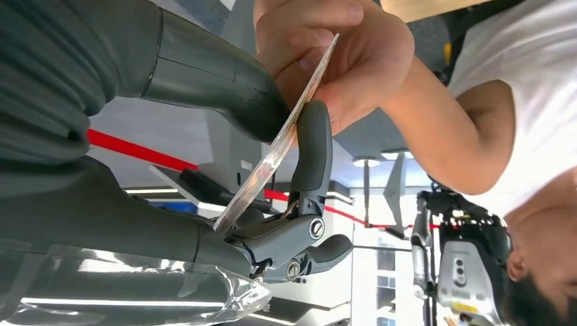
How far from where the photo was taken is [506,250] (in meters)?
1.593

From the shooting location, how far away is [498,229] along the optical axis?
64.91 inches

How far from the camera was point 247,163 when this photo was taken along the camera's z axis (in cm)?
129.4
